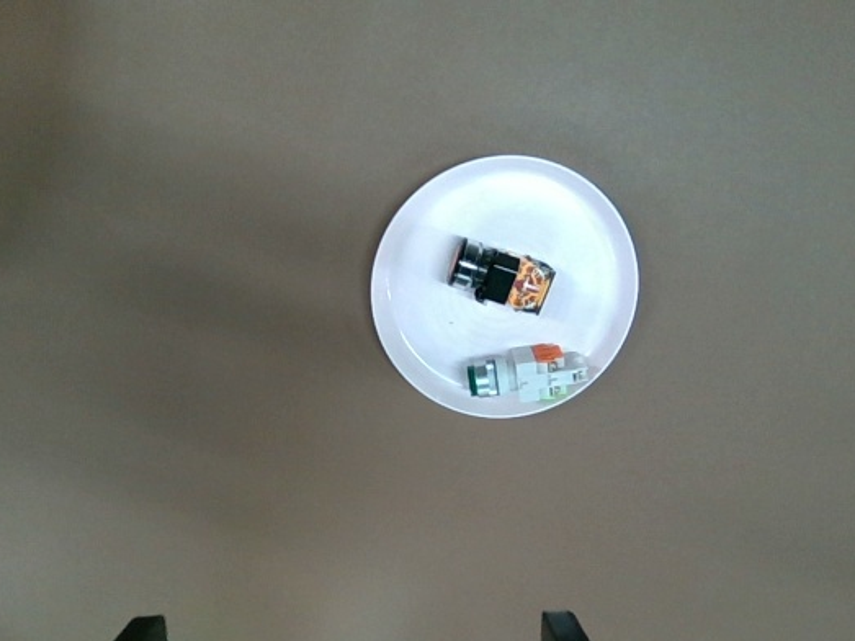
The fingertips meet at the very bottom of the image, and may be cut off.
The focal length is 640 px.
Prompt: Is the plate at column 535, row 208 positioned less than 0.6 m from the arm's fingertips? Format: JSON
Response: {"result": true}

